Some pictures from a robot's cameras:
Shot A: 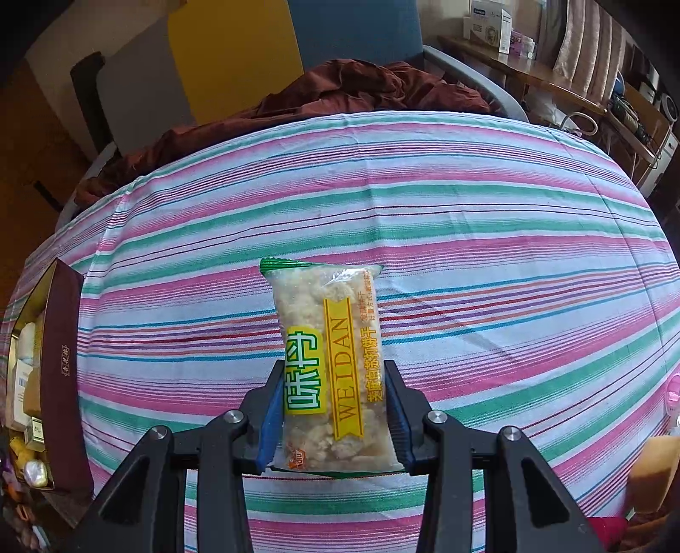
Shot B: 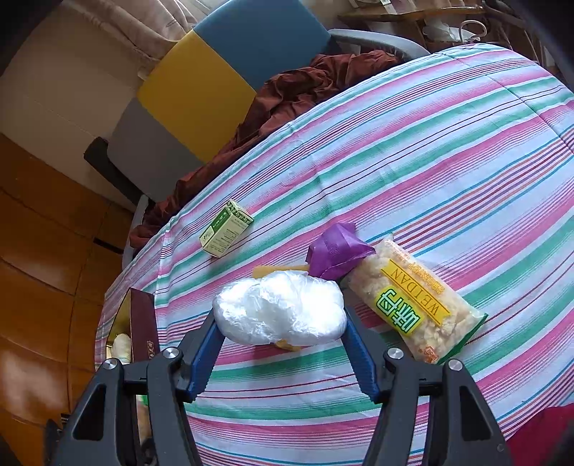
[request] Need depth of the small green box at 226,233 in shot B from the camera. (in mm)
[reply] About 274 millimetres.
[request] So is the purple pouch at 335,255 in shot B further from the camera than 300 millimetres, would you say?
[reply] No.
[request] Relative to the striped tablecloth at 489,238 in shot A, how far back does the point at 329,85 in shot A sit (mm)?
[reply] About 168 millimetres.
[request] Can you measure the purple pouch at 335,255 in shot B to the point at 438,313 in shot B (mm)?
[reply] About 83 millimetres.
